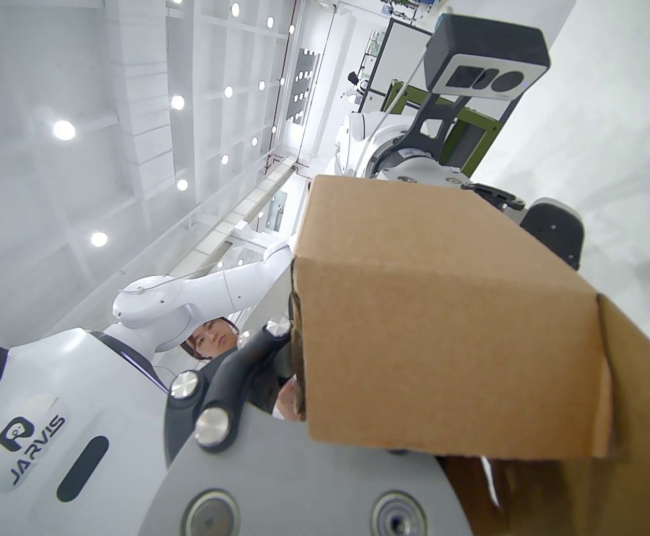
I'm checking: the carton at (439, 324) further than 0.037 m from the camera?
Answer: yes
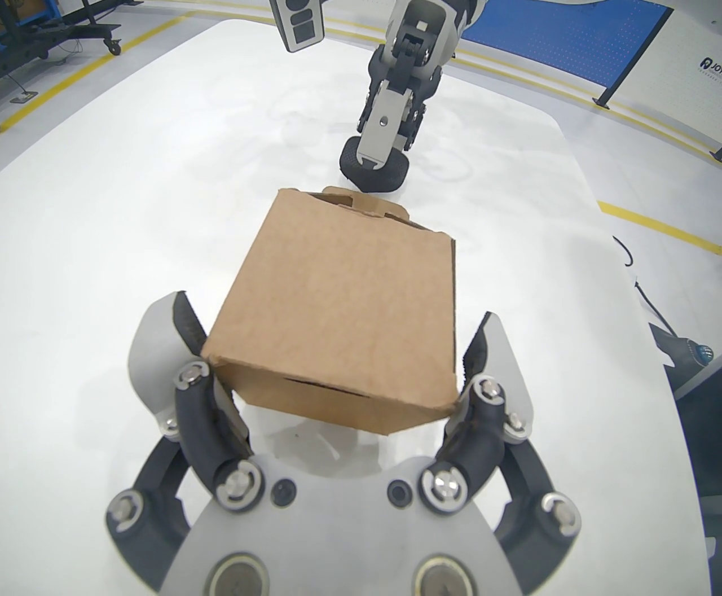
I'm checking: the carton at (344, 315) further than 0.04 m from the camera?
Answer: yes
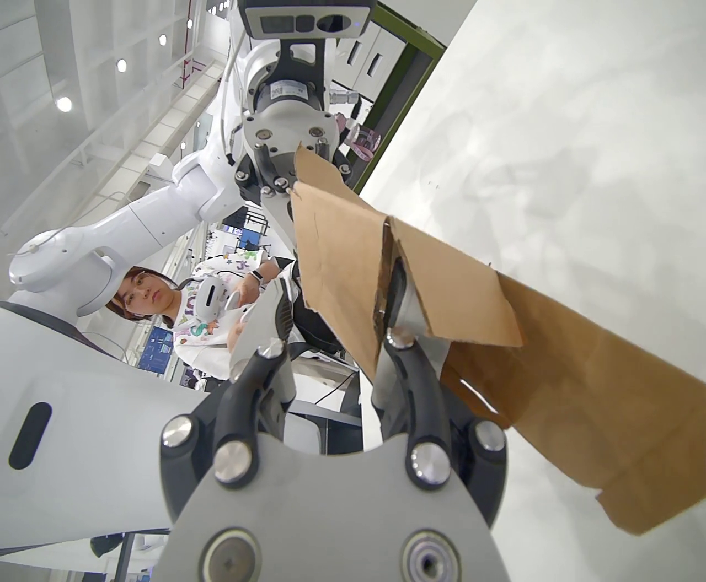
I'm checking: pixel (149, 65) further than 8 m from the camera?
Answer: no
